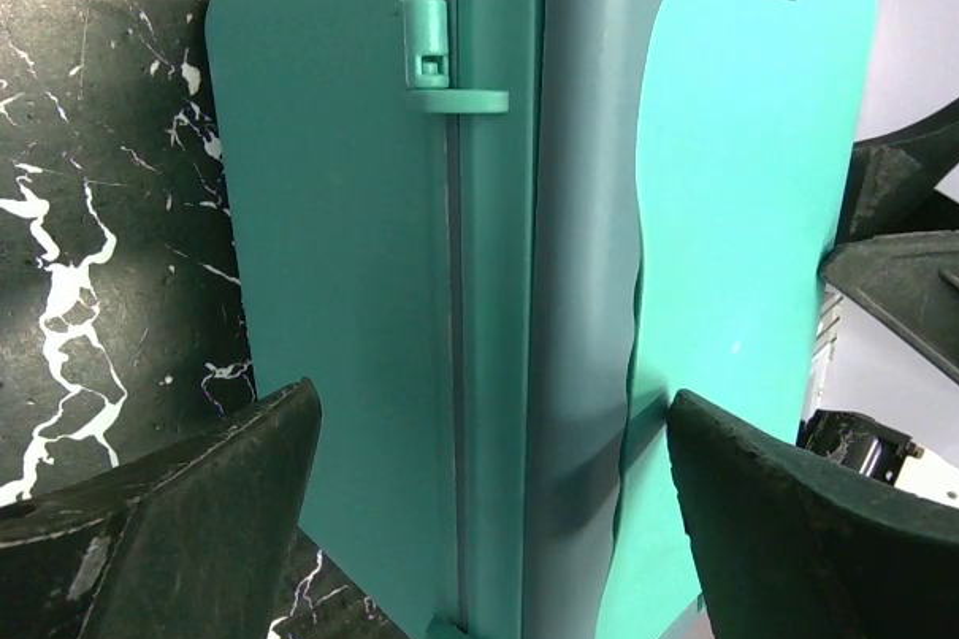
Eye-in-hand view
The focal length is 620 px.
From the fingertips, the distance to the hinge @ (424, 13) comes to 8.5 cm.
